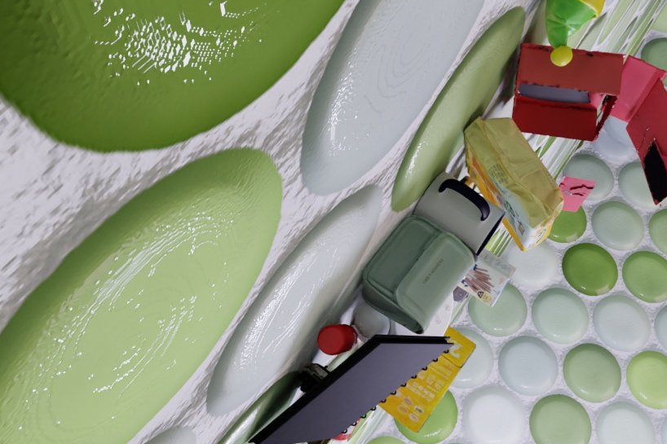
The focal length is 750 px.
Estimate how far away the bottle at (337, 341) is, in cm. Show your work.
Endpoints: (316, 339), (357, 339)
Physical size ~ 5.2 cm
Apparent size = 357 - 316 = 41 px
Depth = focal length * physical size / apparent size = 750 * 5.2 / 41 = 95.1 cm
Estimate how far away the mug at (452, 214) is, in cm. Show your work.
Endpoints: (425, 189), (493, 234)
Physical size ~ 10.5 cm
Apparent size = sqrt((493 - 425)**2 + (234 - 189)**2) = 82 px
Depth = focal length * physical size / apparent size = 750 * 10.5 / 82 = 96.0 cm
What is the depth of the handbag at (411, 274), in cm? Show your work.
Endpoints: (447, 231), (383, 315)
Physical size ~ 13.0 cm
Apparent size = sqrt((447 - 383)**2 + (315 - 231)**2) = 106 px
Depth = focal length * physical size / apparent size = 750 * 13.0 / 106 = 92.0 cm
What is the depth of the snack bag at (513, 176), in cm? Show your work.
Endpoints: (472, 122), (549, 233)
Physical size ~ 18.4 cm
Apparent size = sqrt((549 - 472)**2 + (233 - 122)**2) = 135 px
Depth = focal length * physical size / apparent size = 750 * 18.4 / 135 = 102.2 cm
